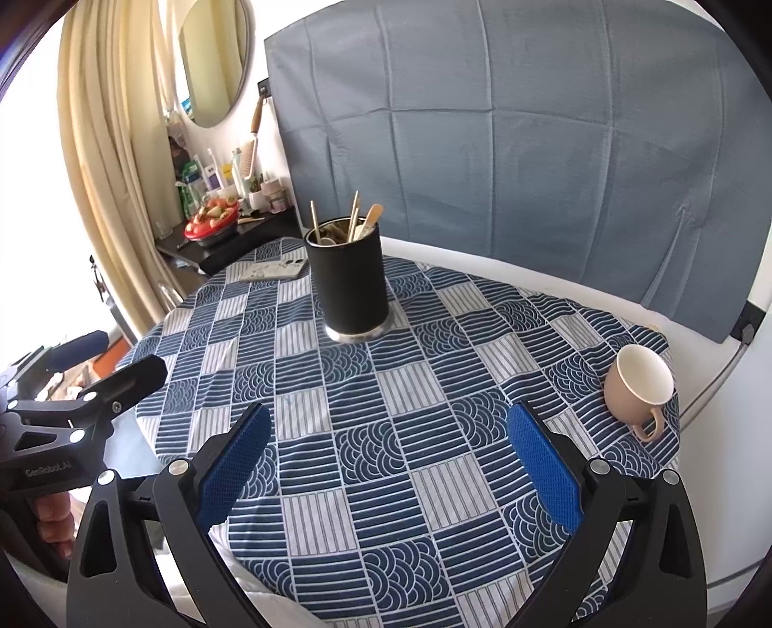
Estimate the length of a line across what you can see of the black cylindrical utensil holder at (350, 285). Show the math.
Physical span ≈ 10.1 cm
Edges: (315, 288), (385, 279)
Apparent span = √((385 - 315)² + (288 - 279)²) = 71 px
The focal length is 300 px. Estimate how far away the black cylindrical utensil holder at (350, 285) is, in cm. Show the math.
Distance = focal length · physical span / apparent span = 300 · 10.1 / 71 = 42.7 cm
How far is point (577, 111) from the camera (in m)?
0.306
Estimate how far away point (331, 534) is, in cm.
24.5
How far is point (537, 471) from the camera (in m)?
0.081
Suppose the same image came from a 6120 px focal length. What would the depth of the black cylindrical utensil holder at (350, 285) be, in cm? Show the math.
Distance = focal length · physical span / apparent span = 6120 · 10.1 / 71 = 870.6 cm
